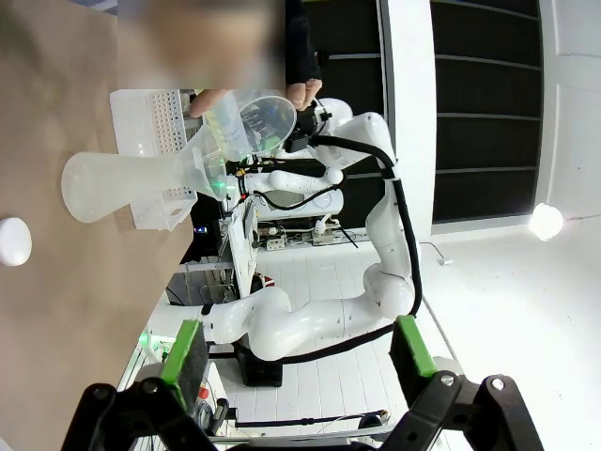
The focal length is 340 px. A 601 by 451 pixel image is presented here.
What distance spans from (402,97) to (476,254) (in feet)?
8.26

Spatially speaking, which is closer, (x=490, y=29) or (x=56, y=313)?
(x=56, y=313)

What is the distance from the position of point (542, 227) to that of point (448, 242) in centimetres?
236.5

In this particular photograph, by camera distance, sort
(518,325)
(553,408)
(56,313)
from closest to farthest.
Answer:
(56,313), (553,408), (518,325)

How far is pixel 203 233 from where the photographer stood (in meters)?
2.86

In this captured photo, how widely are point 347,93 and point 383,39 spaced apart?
945 mm

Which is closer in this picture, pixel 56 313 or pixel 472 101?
pixel 56 313

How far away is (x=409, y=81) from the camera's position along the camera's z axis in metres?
4.17

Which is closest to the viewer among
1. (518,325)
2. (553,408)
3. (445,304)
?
(553,408)

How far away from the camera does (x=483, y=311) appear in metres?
3.54

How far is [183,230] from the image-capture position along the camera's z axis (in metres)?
0.88

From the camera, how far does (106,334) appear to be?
0.46m

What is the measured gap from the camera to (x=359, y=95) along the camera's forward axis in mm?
4486

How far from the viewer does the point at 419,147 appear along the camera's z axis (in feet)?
15.00

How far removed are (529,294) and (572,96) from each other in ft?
9.85

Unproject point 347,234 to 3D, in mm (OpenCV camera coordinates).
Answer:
(769, 44, 5234)

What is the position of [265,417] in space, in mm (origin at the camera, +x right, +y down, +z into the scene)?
(-291, 1634, 2674)

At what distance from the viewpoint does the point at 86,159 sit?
0.40m

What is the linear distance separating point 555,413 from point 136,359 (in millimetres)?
3331

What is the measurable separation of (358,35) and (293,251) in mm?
3274

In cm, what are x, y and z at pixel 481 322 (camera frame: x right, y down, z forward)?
(208.2, 103.7, 339.1)

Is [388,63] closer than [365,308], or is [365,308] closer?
[365,308]

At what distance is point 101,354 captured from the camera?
43.1cm
